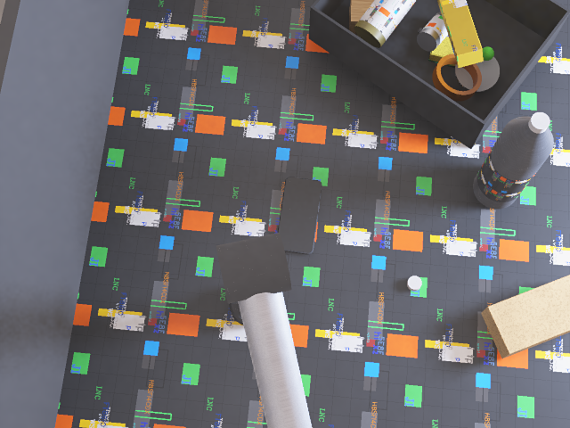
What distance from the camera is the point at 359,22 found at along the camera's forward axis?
1699mm

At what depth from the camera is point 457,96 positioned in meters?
1.694

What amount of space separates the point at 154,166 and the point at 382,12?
52.9cm

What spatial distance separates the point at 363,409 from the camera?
5.156 feet

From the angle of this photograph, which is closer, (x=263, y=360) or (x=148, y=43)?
(x=263, y=360)

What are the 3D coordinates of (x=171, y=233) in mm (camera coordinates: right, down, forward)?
(-215, 36, 1674)

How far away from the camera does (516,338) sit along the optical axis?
1.557 metres

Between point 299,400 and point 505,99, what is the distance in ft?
3.021

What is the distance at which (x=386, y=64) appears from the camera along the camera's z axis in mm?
1676

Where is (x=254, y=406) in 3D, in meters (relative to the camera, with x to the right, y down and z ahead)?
(-0.055, 0.342, 1.573)

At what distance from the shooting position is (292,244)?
165.9 cm

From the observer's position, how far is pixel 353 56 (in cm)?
174.0

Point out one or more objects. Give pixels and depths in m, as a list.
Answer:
- bottle (432, 33): 1.688 m
- phone (299, 214): 1.678 m

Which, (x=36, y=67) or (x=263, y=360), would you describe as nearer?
(x=263, y=360)

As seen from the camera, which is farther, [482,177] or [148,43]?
[148,43]

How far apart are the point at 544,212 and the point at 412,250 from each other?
267 mm

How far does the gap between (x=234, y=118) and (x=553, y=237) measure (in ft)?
2.155

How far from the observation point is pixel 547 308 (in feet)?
5.163
